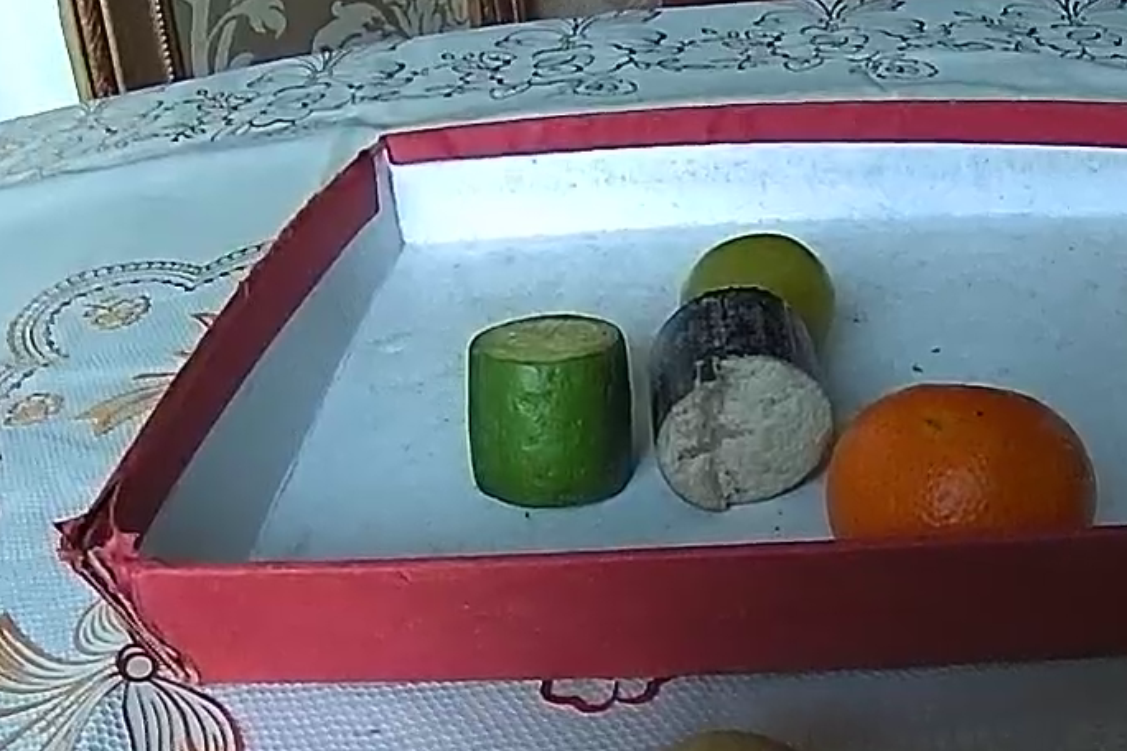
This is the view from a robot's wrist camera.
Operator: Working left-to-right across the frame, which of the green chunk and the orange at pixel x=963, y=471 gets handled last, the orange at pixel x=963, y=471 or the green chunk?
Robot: the orange
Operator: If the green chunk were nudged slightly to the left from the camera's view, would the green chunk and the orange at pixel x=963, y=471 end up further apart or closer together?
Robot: further apart
